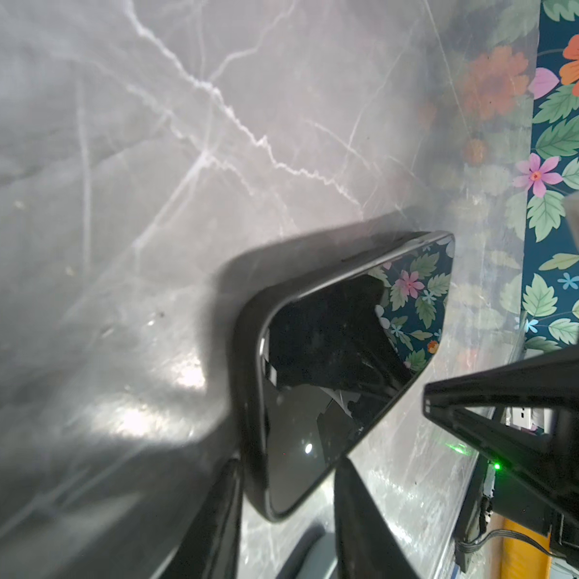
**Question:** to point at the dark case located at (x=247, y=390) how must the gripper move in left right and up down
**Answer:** 12 mm left, 23 mm up

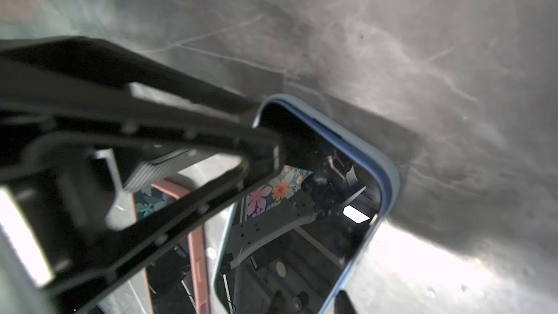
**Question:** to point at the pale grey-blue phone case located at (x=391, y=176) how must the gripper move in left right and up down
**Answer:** 35 mm right, 33 mm up

